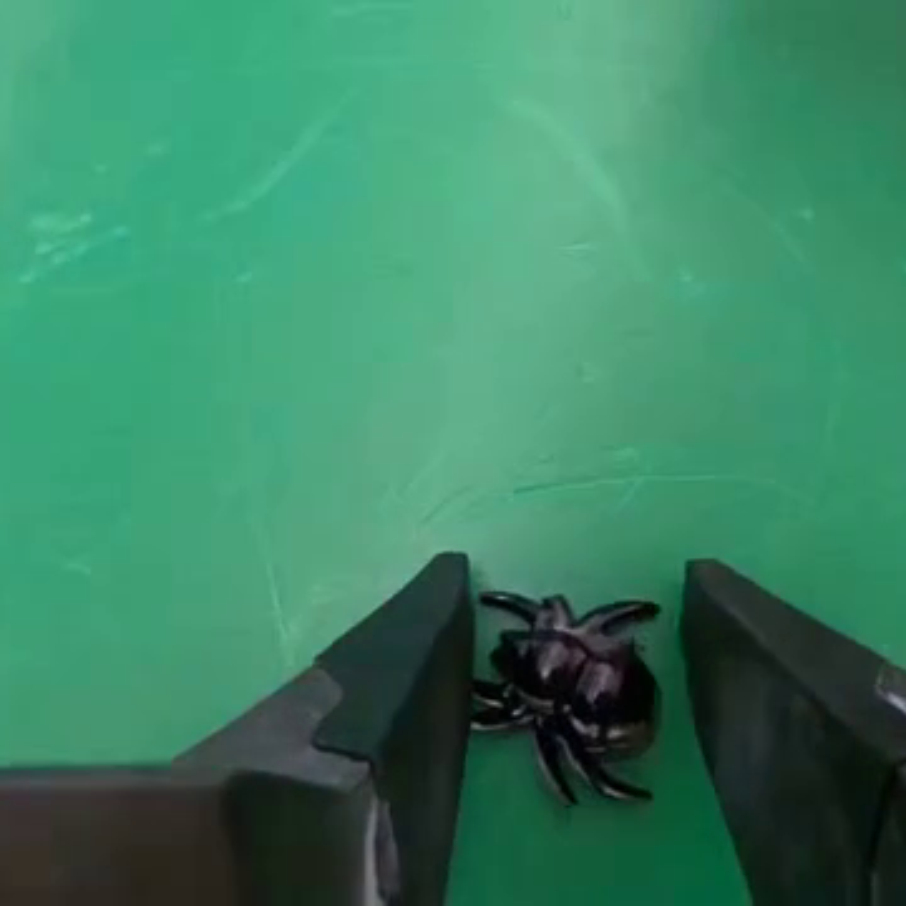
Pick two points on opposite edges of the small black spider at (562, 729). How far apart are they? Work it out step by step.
Physical size ≈ 2.4 cm
Edges: (559, 795), (570, 607)
Apparent size = √((570 - 559)² + (795 - 607)²) = 188 px
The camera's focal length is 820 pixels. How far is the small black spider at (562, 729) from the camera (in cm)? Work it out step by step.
Distance = focal length × physical size / apparent size = 820 × 2.4 / 188 = 10.5 cm
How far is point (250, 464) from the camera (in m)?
0.12
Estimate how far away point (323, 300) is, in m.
0.12
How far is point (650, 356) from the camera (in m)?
0.11
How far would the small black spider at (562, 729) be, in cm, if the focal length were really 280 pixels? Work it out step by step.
Distance = focal length × physical size / apparent size = 280 × 2.4 / 188 = 3.6 cm
